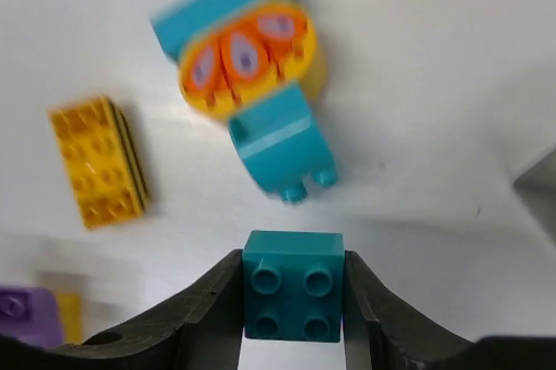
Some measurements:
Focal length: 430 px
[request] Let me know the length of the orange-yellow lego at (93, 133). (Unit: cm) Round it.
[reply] 6
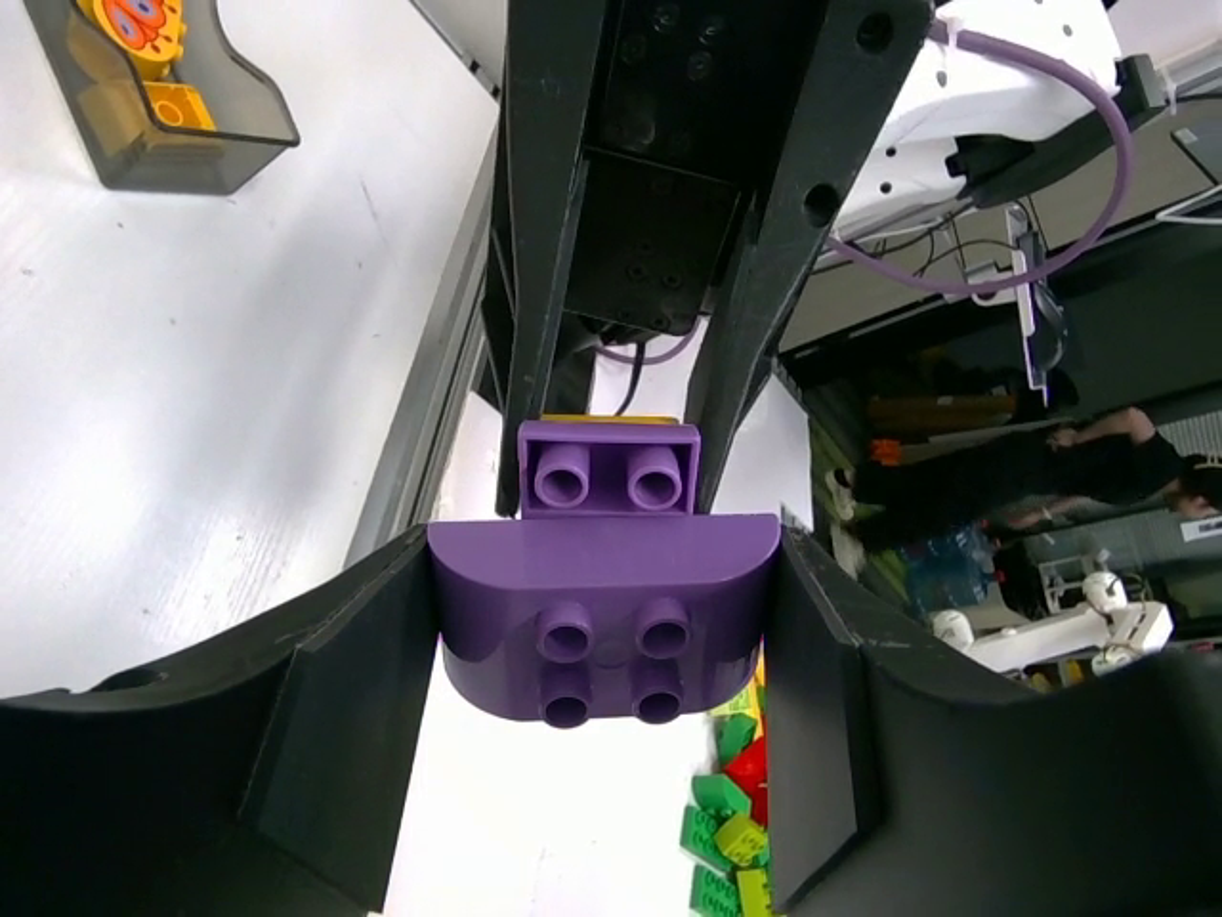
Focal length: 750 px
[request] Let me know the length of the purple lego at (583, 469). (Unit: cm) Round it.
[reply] 3
